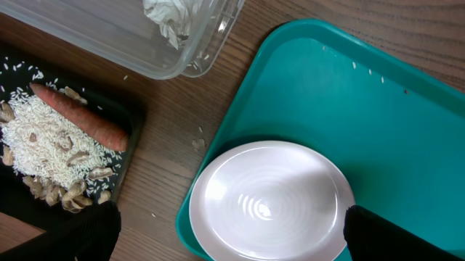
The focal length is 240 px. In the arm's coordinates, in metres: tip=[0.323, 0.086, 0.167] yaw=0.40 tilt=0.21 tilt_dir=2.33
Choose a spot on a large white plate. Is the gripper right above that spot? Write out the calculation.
Large white plate: at (272, 198)
Where the gripper would land: (244, 121)
Offset right in the picture ≈ 0.035 m
Offset up in the picture ≈ -0.094 m
Picture right, in the arm's axes = (cos(yaw), sin(yaw)) = (cos(0.40), sin(0.40)) = (0.921, 0.389)
Picture up, in the arm's axes = (-sin(yaw), cos(yaw)) = (-0.389, 0.921)
Move = offset right × picture right + offset up × picture up = 0.035 × (0.921, 0.389) + (-0.094) × (-0.389, 0.921) = (0.069, -0.073) m
Goal = tip + move = (0.323, 0.086) + (0.069, -0.073) = (0.392, 0.013) m
Length of the move = √(0.069² + (-0.073)²) = 0.100 m
Lined up (within 0.02 m)? 0.100 ≥ 0.02, so no
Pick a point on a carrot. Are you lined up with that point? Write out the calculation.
Carrot: at (100, 129)
Where the gripper would land: (244, 121)
Offset right in the picture ≈ -0.153 m
Offset up in the picture ≈ -0.008 m
Picture right, in the arm's axes = (cos(yaw), sin(yaw)) = (cos(0.40), sin(0.40)) = (0.921, 0.389)
Picture up, in the arm's axes = (-sin(yaw), cos(yaw)) = (-0.389, 0.921)
Move = offset right × picture right + offset up × picture up = -0.153 × (0.921, 0.389) + (-0.008) × (-0.389, 0.921) = (-0.138, -0.067) m
Goal = tip + move = (0.323, 0.086) + (-0.138, -0.067) = (0.185, 0.019) m
Length of the move = √((-0.138)² + (-0.067)²) = 0.153 m
Lined up (within 0.02 m)? 0.153 ≥ 0.02, so no
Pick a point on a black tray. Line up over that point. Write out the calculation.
Black tray: at (30, 209)
Where the gripper would land: (244, 121)
Offset right in the picture ≈ -0.277 m
Offset up in the picture ≈ -0.125 m
Picture right, in the arm's axes = (cos(yaw), sin(yaw)) = (cos(0.40), sin(0.40)) = (0.921, 0.389)
Picture up, in the arm's axes = (-sin(yaw), cos(yaw)) = (-0.389, 0.921)
Move = offset right × picture right + offset up × picture up = -0.277 × (0.921, 0.389) + (-0.125) × (-0.389, 0.921) = (-0.206, -0.223) m
Goal = tip + move = (0.323, 0.086) + (-0.206, -0.223) = (0.117, -0.137) m
Length of the move = √((-0.206)² + (-0.223)²) = 0.304 m
Lined up to begin with (within 0.02 m)? 0.304 ≥ 0.02, so no
